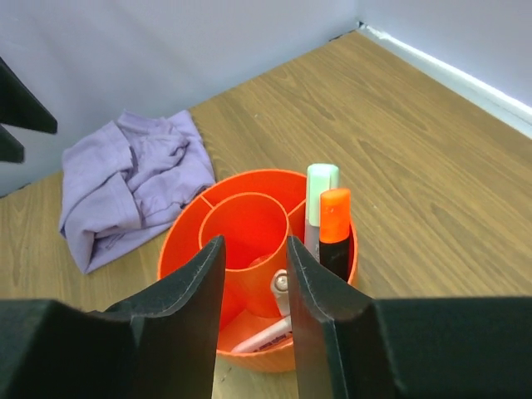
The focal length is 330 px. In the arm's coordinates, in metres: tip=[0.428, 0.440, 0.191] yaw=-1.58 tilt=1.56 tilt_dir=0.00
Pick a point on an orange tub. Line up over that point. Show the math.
Orange tub: at (255, 207)
Spot straight below the gripper: (302, 347)
Error right in the picture ≈ -0.017 m
Error up in the picture ≈ 0.073 m
Picture right, in the arm's axes = (cos(yaw), sin(yaw)) = (cos(-1.58), sin(-1.58)) = (-0.009, -1.000)
Picture up, in the arm's axes = (-sin(yaw), cos(yaw)) = (1.000, -0.009)
Move = error right * picture right + error up * picture up = -0.017 * (-0.009, -1.000) + 0.073 * (1.000, -0.009) = (0.073, 0.016) m
New position = tip + move = (0.428, 0.440) + (0.073, 0.016) = (0.501, 0.456) m
Length of the move = sqrt(0.073^2 + 0.016^2) = 0.075 m
Already lined up (within 0.02 m)? 0.075 >= 0.02, so no
